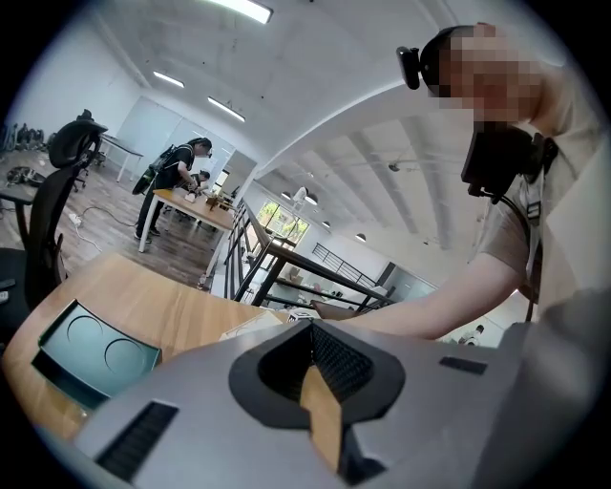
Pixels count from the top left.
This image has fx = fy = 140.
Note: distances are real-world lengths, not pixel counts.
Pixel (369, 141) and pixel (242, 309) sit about 3.71 m from each other.
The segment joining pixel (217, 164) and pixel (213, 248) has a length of 3.10 m.
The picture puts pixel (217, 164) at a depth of 3.73 m.
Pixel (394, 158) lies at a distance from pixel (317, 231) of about 4.66 m.
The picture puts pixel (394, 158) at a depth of 2.59 m.
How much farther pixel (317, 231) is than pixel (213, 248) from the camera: 4.41 m.
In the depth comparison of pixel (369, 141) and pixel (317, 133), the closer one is pixel (317, 133).
